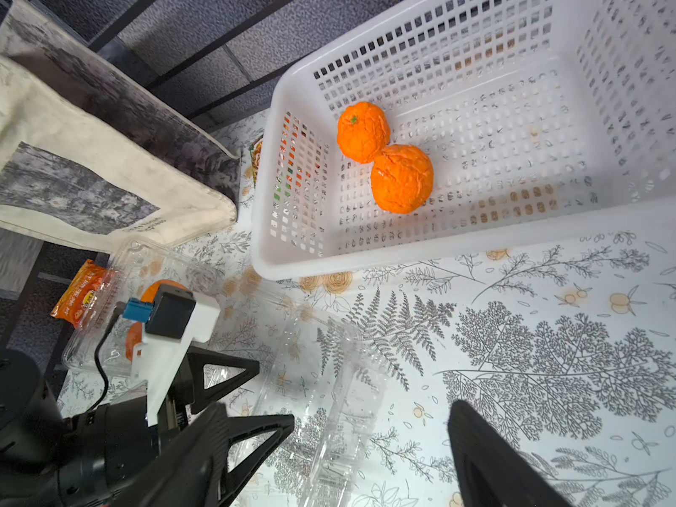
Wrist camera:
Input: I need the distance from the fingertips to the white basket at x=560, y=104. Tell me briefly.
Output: The white basket is 358 mm away.
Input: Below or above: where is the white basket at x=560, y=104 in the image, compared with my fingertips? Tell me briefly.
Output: In the image, the white basket at x=560, y=104 is above the fingertips.
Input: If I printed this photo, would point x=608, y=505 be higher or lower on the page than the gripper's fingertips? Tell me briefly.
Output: Point x=608, y=505 is lower in the photo.
